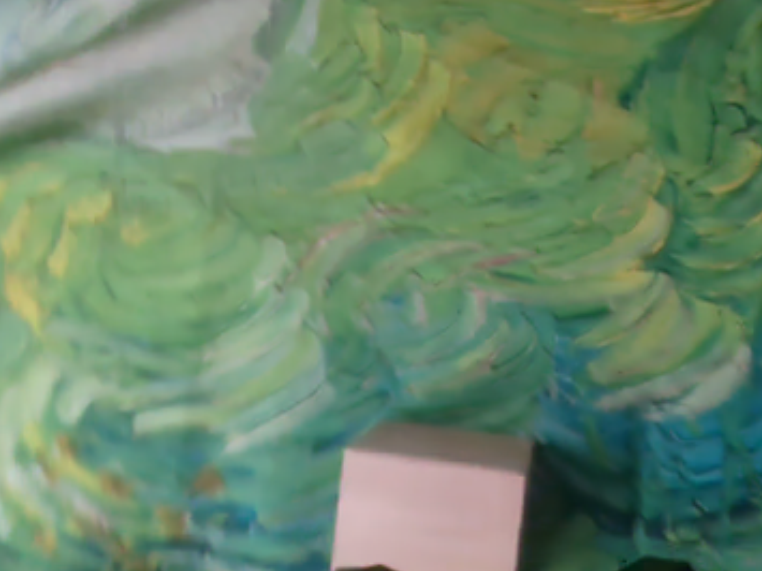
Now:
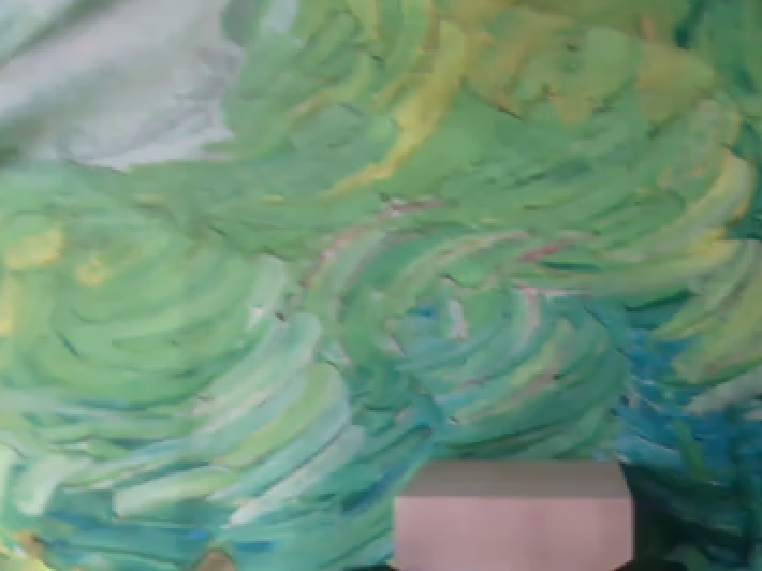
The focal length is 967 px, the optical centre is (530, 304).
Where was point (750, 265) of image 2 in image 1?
[659, 294]
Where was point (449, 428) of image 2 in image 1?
[404, 396]
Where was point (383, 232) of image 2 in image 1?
[366, 230]
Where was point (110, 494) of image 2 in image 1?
[131, 415]
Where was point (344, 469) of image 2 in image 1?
[318, 418]
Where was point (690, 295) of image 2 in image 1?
[608, 312]
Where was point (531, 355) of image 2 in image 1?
[475, 345]
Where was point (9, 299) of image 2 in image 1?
[65, 246]
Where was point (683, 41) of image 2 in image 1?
[625, 102]
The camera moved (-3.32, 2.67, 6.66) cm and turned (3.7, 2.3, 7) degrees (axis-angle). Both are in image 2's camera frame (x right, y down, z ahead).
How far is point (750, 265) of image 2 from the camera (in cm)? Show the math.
In image 1: (659, 294)
Lens distortion: small
With the camera's turn undone = (659, 294) rotated by (-3.7, -2.3, -7) degrees = (621, 343)
Disparity in x = 621 - 750 = -129 px
Pixels from centre = 621 - 530 = 91 px
Depth = (focal length × move right - pixels from centre × move ahead) / disparity = (967 × (-3.32) - 91 × 6.66) / (-129) = (-3210.44 - 606.06) / (-129) = -3816.5 / (-129) = 29.6 cm
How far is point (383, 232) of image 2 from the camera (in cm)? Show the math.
In image 1: (366, 230)
Lens distortion: small
With the camera's turn undone = (366, 230) rotated by (-3.7, -2.3, -7) degrees = (322, 315)
Disparity in y = 315 - 232 = 83 px
Pixels from centre = 315 - 304 = 11 px
Depth = (focal length × move down - pixels from centre × move ahead) / disparity = (967 × 2.67 - 11 × 6.66) / 83 = (2581.89 - 73.26) / 83 = 2508.63 / 83 = 30.2 cm
